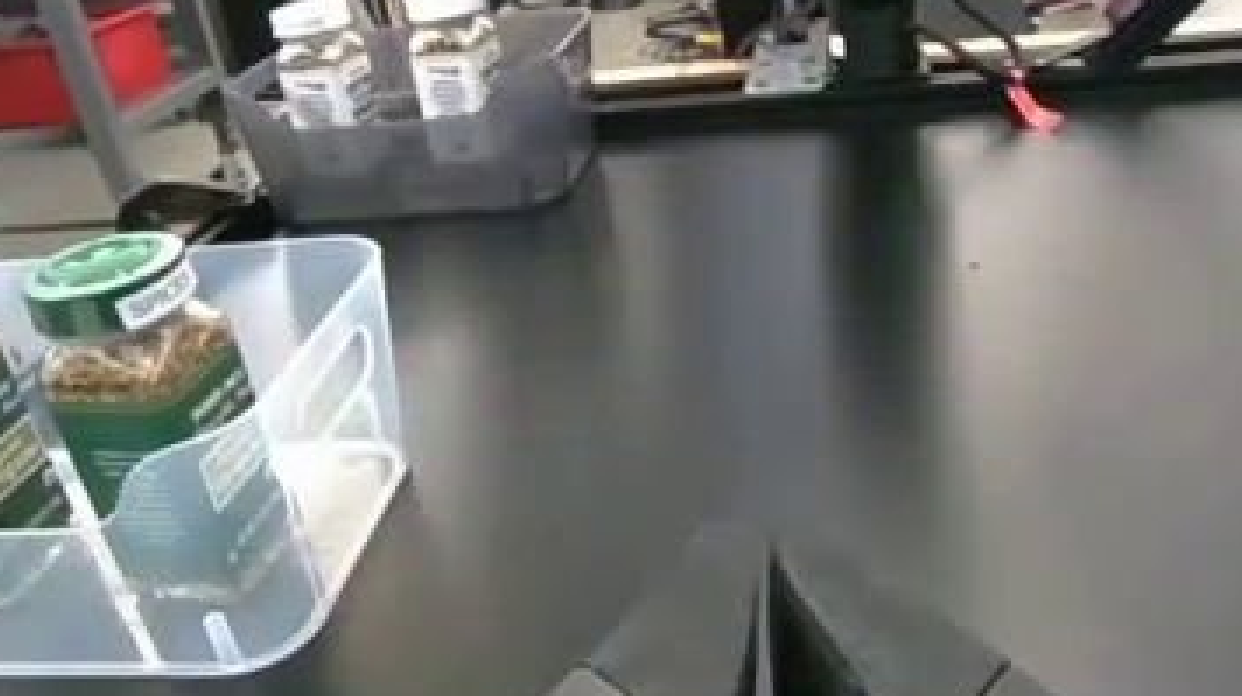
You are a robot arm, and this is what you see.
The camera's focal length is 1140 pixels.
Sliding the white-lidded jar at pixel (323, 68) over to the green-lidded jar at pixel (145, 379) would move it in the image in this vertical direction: down.
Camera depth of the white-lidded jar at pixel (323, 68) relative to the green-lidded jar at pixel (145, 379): farther.
